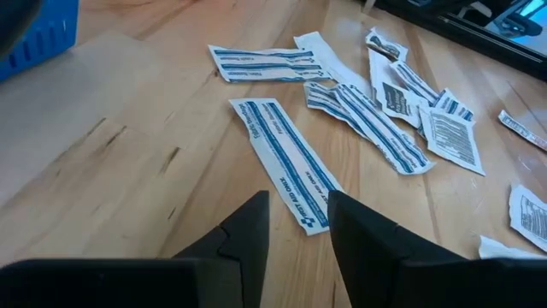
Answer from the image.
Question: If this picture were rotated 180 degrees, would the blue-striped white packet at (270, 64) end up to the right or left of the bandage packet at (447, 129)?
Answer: right

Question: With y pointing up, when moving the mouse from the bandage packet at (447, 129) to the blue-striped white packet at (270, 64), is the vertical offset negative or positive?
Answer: positive

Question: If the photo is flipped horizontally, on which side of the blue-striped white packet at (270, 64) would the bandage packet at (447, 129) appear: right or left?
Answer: left

